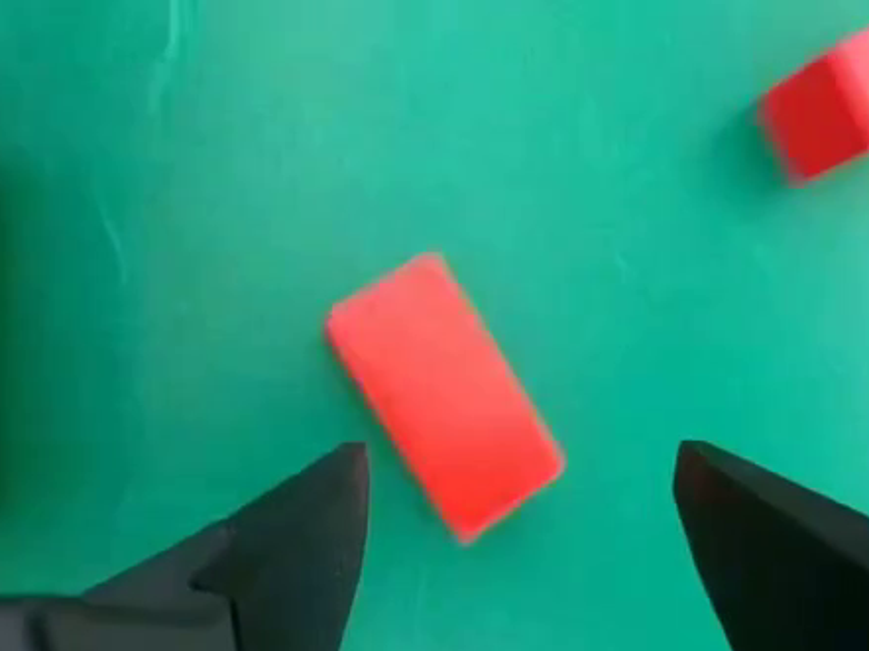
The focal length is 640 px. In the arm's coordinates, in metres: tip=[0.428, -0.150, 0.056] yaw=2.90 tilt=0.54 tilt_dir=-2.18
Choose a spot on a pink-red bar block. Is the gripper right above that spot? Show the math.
Pink-red bar block: pixel (411, 341)
Going straight down, the gripper lands at: (486, 461)
Offset right in the picture ≈ -0.015 m
Offset up in the picture ≈ 0.025 m
Picture right, in the arm's axes = (cos(yaw), sin(yaw)) = (cos(2.90), sin(2.90)) = (-0.971, 0.239)
Picture up, in the arm's axes = (-sin(yaw), cos(yaw)) = (-0.239, -0.971)
Move = offset right × picture right + offset up × picture up = -0.015 × (-0.971, 0.239) + 0.025 × (-0.239, -0.971) = (0.009, -0.028) m
Goal = tip + move = (0.428, -0.150) + (0.009, -0.028) = (0.437, -0.178) m
Length of the move = √(0.009² + (-0.028)²) = 0.029 m
Lined up (within 0.02 m)? 0.029 ≥ 0.02, so no
